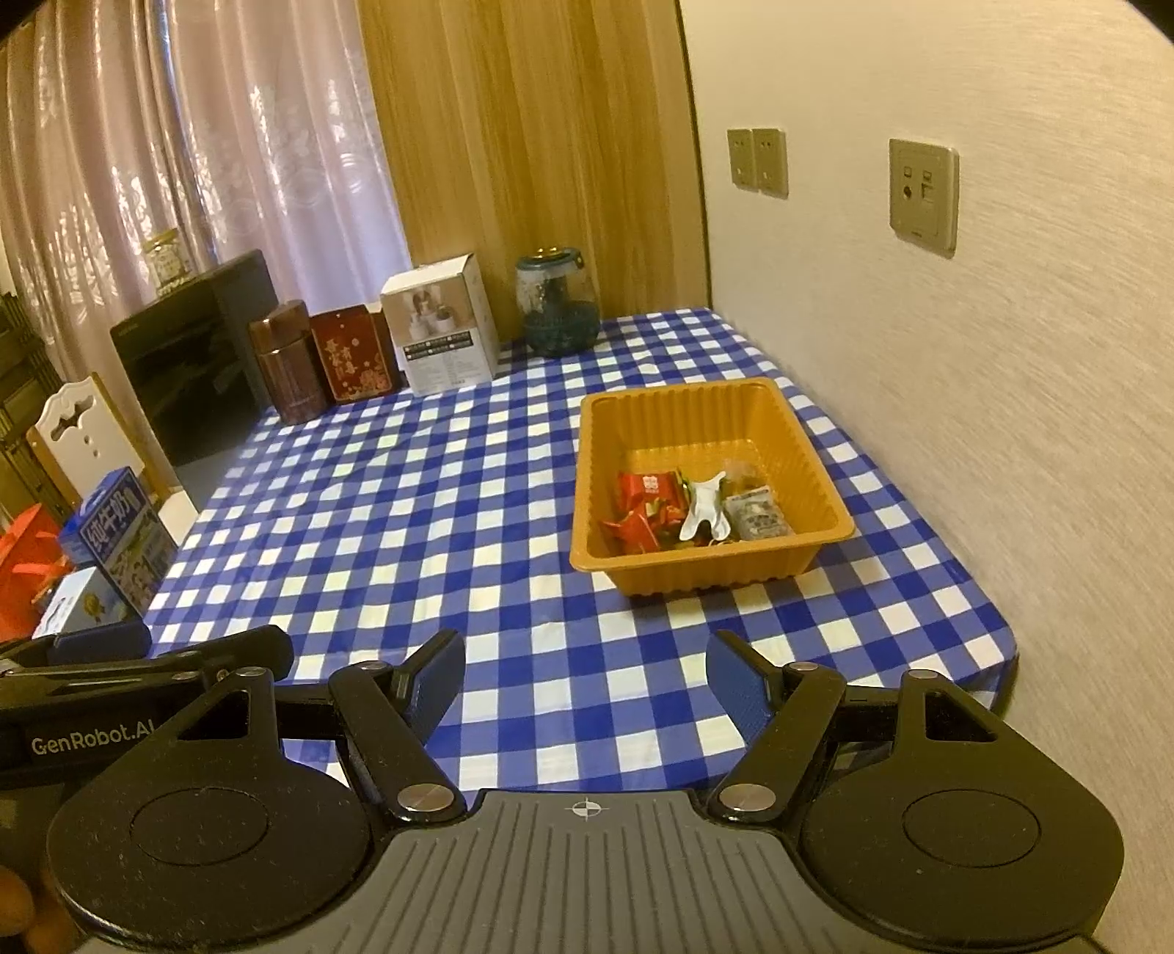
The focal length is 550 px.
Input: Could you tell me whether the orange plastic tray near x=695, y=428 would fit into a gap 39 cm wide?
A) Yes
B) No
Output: A) Yes
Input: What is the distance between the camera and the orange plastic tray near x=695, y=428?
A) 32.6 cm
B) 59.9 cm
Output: B) 59.9 cm
